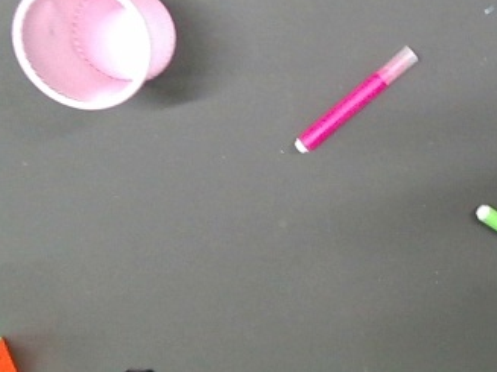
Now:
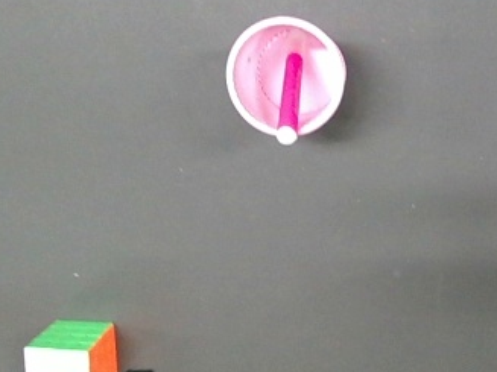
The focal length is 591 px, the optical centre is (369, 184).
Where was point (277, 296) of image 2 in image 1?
[165, 273]
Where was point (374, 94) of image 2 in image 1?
[210, 41]
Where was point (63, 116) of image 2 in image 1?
out of view
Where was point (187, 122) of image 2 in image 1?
[16, 111]
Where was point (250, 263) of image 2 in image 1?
[126, 245]
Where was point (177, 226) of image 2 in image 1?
[38, 224]
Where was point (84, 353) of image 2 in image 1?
out of view
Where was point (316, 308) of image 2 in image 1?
[209, 277]
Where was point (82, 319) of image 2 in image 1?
out of view
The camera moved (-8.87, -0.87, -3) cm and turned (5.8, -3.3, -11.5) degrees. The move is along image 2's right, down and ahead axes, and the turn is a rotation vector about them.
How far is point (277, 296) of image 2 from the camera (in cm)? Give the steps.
Same point in image 1: (165, 273)
Lens distortion: small
Corrected for the turn = (165, 273) rotated by (-5.8, 3.3, 11.5) degrees = (180, 293)
Parallax in x = 180 - 277 = -97 px
Pixels from centre = 180 - 369 = -189 px
Depth = (focal length * move right - pixels from centre * move ahead) / parallax = (591 * (-8.87) - (-189) * (-3)) / (-97) = (-5242.17 - 567) / (-97) = -5809.17 / (-97) = 59.9 cm
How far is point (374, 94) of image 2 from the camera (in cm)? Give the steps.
Same point in image 1: (210, 41)
Lens distortion: small
Corrected for the turn = (210, 41) rotated by (-5.8, 3.3, 11.5) degrees = (273, 80)
Parallax in x = 273 - 374 = -101 px
Pixels from centre = 273 - 369 = -96 px
Depth = (focal length * move right - pixels from centre * move ahead) / parallax = (591 * (-8.87) - (-96) * (-3)) / (-101) = (-5242.17 - 288) / (-101) = -5530.17 / (-101) = 54.8 cm
